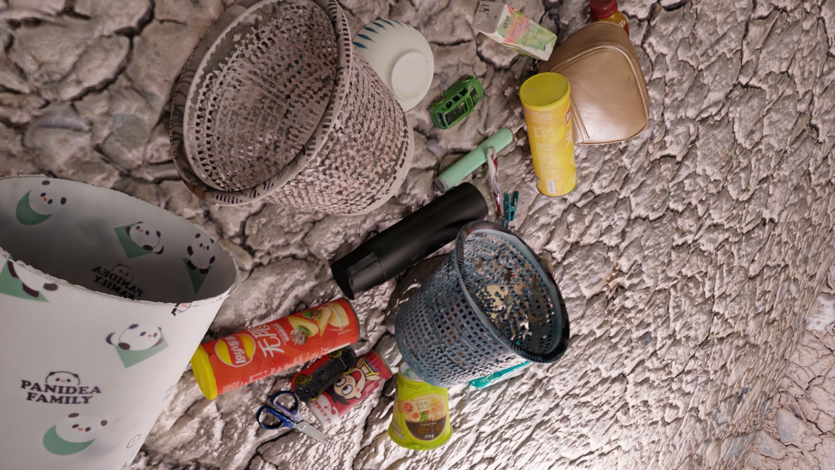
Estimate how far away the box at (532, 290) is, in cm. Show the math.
Opposite edges: (523, 255), (529, 338)
True size parallel to the image plane: about 15.2 cm
Size in pixels = sqrt((529 - 523)^2 + (338 - 255)^2) = 83 px
Focal length: about 600 px
Distance = focal length * true size / size in pixels = 600 * 15.2 / 83 = 109.9 cm
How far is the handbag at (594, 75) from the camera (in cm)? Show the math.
Opposite edges: (574, 32), (628, 139)
True size parallel to the image plane: about 18.7 cm
Size in pixels = sqrt((628 - 574)^2 + (139 - 32)^2) = 120 px
Distance = focal length * true size / size in pixels = 600 * 18.7 / 120 = 93.5 cm
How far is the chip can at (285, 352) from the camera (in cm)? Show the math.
Opposite edges: (194, 377), (355, 313)
True size parallel to the image plane: about 23.1 cm
Size in pixels = sqrt((355 - 194)^2 + (377 - 313)^2) = 173 px
Distance = focal length * true size / size in pixels = 600 * 23.1 / 173 = 80.1 cm
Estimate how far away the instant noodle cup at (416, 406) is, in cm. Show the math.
Opposite edges: (406, 362), (406, 448)
True size parallel to the image plane: about 14.4 cm
Size in pixels = 448 - 362 = 86 px
Distance = focal length * true size / size in pixels = 600 * 14.4 / 86 = 100.5 cm
